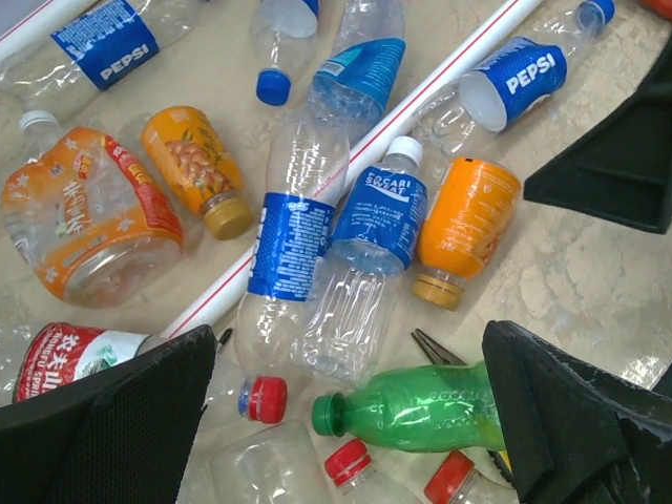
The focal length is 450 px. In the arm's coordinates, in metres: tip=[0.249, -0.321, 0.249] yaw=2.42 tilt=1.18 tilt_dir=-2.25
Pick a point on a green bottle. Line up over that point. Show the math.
Green bottle: at (421, 410)
Where the gripper would land: (393, 376)
Error right in the image ≈ 0.019 m
Error up in the image ≈ -0.023 m
Image right, in the arm's axes = (cos(yaw), sin(yaw)) = (cos(2.42), sin(2.42)) = (-0.751, 0.661)
Image up, in the arm's axes = (-sin(yaw), cos(yaw)) = (-0.661, -0.751)
Move = error right * image right + error up * image up = 0.019 * (-0.751, 0.661) + (-0.023) * (-0.661, -0.751) = (0.001, 0.030) m
New position = tip + move = (0.249, -0.321) + (0.001, 0.030) = (0.250, -0.291) m
Distance to move = sqrt(0.001^2 + 0.030^2) = 0.030 m
Already lined up (within 0.02 m)? 0.030 >= 0.02, so no
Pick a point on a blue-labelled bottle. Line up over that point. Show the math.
Blue-labelled bottle: at (356, 284)
Where the gripper would land: (393, 376)
Error right in the image ≈ -0.025 m
Error up in the image ≈ 0.063 m
Image right, in the arm's axes = (cos(yaw), sin(yaw)) = (cos(2.42), sin(2.42)) = (-0.751, 0.661)
Image up, in the arm's axes = (-sin(yaw), cos(yaw)) = (-0.661, -0.751)
Move = error right * image right + error up * image up = -0.025 * (-0.751, 0.661) + 0.063 * (-0.661, -0.751) = (-0.023, -0.064) m
New position = tip + move = (0.249, -0.321) + (-0.023, -0.064) = (0.226, -0.385) m
Distance to move = sqrt((-0.023)^2 + (-0.064)^2) = 0.068 m
Already lined up (within 0.02 m)? 0.068 >= 0.02, so no
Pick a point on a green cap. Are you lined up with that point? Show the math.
Green cap: at (329, 425)
Where the gripper would land: (393, 376)
Error right in the image ≈ -0.050 m
Error up in the image ≈ -0.034 m
Image right, in the arm's axes = (cos(yaw), sin(yaw)) = (cos(2.42), sin(2.42)) = (-0.751, 0.661)
Image up, in the arm's axes = (-sin(yaw), cos(yaw)) = (-0.661, -0.751)
Move = error right * image right + error up * image up = -0.050 * (-0.751, 0.661) + (-0.034) * (-0.661, -0.751) = (0.060, -0.008) m
New position = tip + move = (0.249, -0.321) + (0.060, -0.008) = (0.309, -0.329) m
Distance to move = sqrt(0.060^2 + (-0.008)^2) = 0.061 m
Lined up (within 0.02 m)? 0.061 >= 0.02, so no
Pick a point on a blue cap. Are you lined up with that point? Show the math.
Blue cap: at (273, 81)
Where the gripper would land: (393, 376)
Error right in the image ≈ -0.108 m
Error up in the image ≈ 0.261 m
Image right, in the arm's axes = (cos(yaw), sin(yaw)) = (cos(2.42), sin(2.42)) = (-0.751, 0.661)
Image up, in the arm's axes = (-sin(yaw), cos(yaw)) = (-0.661, -0.751)
Move = error right * image right + error up * image up = -0.108 * (-0.751, 0.661) + 0.261 * (-0.661, -0.751) = (-0.091, -0.267) m
New position = tip + move = (0.249, -0.321) + (-0.091, -0.267) = (0.158, -0.588) m
Distance to move = sqrt((-0.091)^2 + (-0.267)^2) = 0.282 m
Lined up (within 0.02 m)? 0.282 >= 0.02, so no
